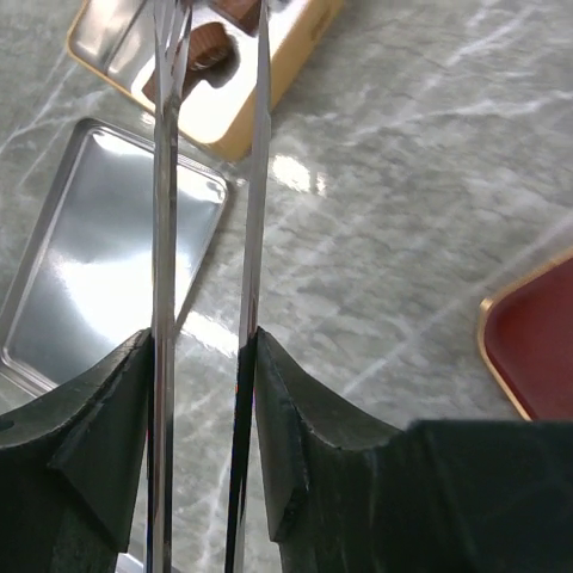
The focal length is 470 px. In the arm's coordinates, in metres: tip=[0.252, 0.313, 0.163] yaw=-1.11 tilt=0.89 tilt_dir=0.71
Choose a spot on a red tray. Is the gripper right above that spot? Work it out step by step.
Red tray: pixel (535, 333)
Going straight down, the gripper lands at: (281, 308)
Error right in the image ≈ 0.140 m
Error up in the image ≈ -0.011 m
Image right, in the arm's axes = (cos(yaw), sin(yaw)) = (cos(-1.11), sin(-1.11)) = (0.445, -0.896)
Image up, in the arm's axes = (-sin(yaw), cos(yaw)) = (0.896, 0.445)
Move = error right × image right + error up × image up = 0.140 × (0.445, -0.896) + (-0.011) × (0.896, 0.445) = (0.052, -0.130) m
Goal = tip + move = (0.252, 0.313) + (0.052, -0.130) = (0.304, 0.183) m
Length of the move = √(0.052² + (-0.130)²) = 0.140 m
Lined up (within 0.02 m)? 0.140 ≥ 0.02, so no
